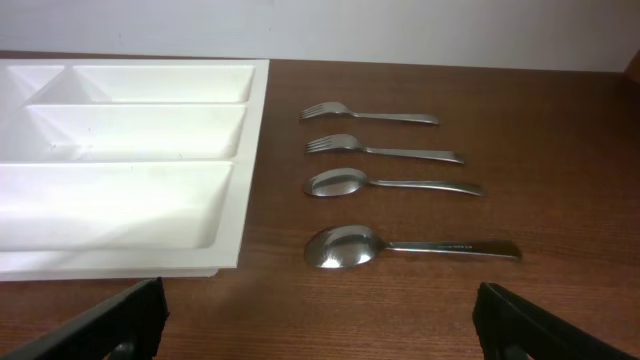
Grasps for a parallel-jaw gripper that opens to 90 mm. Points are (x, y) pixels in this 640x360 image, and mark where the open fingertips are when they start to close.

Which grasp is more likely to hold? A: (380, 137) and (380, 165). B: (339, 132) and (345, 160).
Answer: B

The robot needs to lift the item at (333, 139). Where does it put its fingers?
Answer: [[340, 132], [343, 161]]

